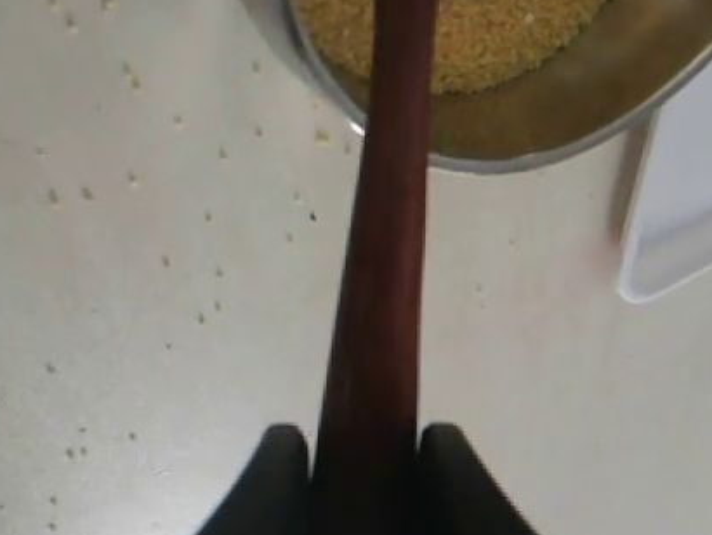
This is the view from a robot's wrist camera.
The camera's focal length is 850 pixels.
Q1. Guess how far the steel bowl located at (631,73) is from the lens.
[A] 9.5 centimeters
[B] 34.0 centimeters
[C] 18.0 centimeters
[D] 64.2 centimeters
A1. [C] 18.0 centimeters

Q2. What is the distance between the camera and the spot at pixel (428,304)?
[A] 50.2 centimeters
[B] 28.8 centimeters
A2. [B] 28.8 centimeters

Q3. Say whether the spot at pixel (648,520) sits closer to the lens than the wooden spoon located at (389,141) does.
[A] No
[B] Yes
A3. [A] No

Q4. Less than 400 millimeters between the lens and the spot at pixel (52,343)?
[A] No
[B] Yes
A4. [B] Yes

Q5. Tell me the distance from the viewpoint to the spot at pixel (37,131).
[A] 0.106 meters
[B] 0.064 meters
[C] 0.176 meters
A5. [C] 0.176 meters

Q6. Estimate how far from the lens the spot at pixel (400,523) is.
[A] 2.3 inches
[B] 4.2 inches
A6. [B] 4.2 inches

